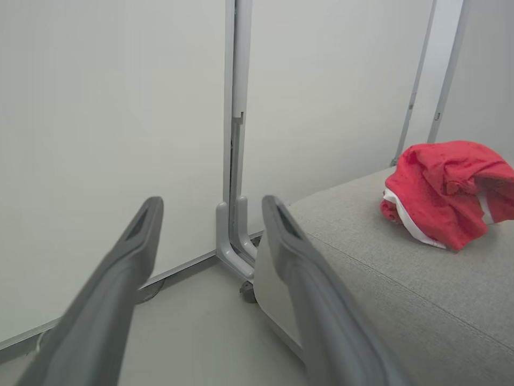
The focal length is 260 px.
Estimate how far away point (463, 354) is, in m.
0.280
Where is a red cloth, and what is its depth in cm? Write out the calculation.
Pixel: (447, 170)
Opposite edges: (414, 221), (498, 154)
Span in pixels = sqrt((498 - 414)**2 + (221 - 154)**2) = 107 px
True span ~ 14.6 cm
Depth = focal length * true span / span in pixels = 260 * 14.6 / 107 = 35.5 cm
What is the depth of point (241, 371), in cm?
56.9
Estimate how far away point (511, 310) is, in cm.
28.0
